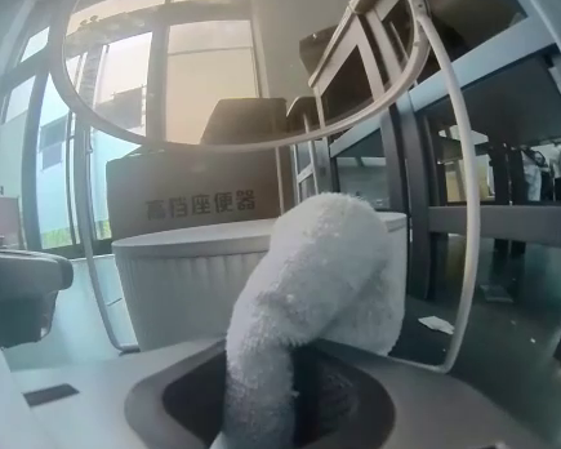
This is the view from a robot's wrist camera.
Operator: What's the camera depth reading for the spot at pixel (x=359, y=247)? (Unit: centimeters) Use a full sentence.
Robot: Measured from the camera, the spot at pixel (x=359, y=247) is 7.8 cm away.
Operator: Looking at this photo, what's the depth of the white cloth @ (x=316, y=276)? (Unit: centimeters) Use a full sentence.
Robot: Looking through the camera, the white cloth @ (x=316, y=276) is about 7.1 cm away.
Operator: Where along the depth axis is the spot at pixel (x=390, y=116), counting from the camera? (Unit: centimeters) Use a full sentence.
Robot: The spot at pixel (x=390, y=116) has a depth from the camera of 40.3 cm.
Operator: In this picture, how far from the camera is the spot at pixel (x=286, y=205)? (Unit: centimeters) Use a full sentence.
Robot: The distance from the camera to the spot at pixel (x=286, y=205) comes out to 75.4 cm.
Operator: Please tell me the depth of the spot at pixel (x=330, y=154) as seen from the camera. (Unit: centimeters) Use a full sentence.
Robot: Measured from the camera, the spot at pixel (x=330, y=154) is 74.3 cm away.
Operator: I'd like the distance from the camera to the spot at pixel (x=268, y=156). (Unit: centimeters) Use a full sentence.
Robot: In this image, the depth of the spot at pixel (x=268, y=156) is roughly 73.4 cm.
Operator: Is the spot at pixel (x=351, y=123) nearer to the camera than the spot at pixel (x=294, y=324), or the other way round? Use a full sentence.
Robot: Out of the spot at pixel (x=294, y=324) and the spot at pixel (x=351, y=123), closest to the camera is the spot at pixel (x=294, y=324).
